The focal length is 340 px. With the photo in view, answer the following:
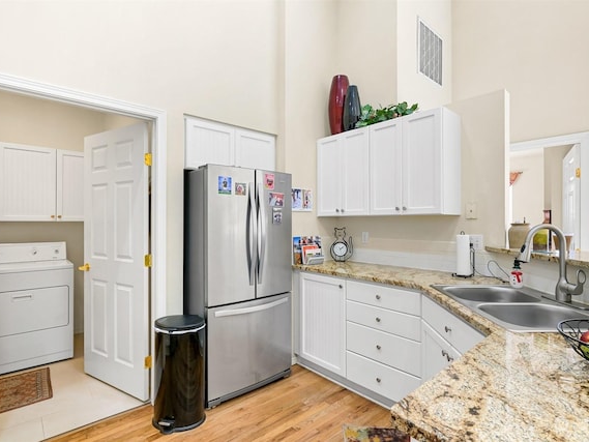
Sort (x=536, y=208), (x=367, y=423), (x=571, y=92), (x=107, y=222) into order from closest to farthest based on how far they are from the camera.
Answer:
1. (x=367, y=423)
2. (x=107, y=222)
3. (x=571, y=92)
4. (x=536, y=208)

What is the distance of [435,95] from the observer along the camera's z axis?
12.6ft

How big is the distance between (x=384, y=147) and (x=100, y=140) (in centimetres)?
244

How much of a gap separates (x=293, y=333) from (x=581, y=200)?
3.27m

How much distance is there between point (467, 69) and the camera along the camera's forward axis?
4.10m

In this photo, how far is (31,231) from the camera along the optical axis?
3.80m

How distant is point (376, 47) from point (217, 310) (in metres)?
2.96

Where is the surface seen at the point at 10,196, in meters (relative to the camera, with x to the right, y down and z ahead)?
(-2.86, -0.25, 3.49)

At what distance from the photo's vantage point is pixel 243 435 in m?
2.21

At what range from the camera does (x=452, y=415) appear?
0.74 m

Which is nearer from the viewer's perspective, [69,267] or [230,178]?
[230,178]

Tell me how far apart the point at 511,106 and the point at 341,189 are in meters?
2.33

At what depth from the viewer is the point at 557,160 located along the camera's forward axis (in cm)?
372

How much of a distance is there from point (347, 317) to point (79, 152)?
11.4 feet

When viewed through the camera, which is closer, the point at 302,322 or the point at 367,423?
the point at 367,423

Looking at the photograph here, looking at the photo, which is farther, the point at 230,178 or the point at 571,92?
the point at 571,92

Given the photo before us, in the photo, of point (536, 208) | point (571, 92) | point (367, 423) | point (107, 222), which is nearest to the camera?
point (367, 423)

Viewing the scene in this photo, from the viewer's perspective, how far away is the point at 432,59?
383 cm

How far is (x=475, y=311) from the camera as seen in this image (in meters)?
1.65

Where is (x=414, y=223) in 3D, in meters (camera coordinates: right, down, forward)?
(1.12, 0.02, 3.17)

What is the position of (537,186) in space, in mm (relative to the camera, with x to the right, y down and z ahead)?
(2988, -419, 4145)

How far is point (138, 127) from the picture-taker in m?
2.68

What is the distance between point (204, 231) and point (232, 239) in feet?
0.74
